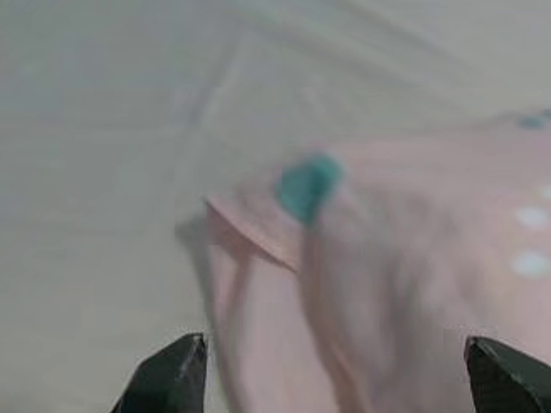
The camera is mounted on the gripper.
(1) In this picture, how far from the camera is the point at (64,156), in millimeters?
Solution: Around 519 millimeters.
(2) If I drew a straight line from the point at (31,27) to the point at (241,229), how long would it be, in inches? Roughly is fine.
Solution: Around 14 inches.
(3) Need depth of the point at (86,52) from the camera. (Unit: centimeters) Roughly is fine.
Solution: Around 61 centimeters.
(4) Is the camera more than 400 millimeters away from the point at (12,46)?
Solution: Yes.
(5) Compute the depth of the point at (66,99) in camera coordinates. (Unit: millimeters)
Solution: Around 564 millimeters.
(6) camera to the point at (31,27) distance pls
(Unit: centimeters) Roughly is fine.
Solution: Around 63 centimeters.
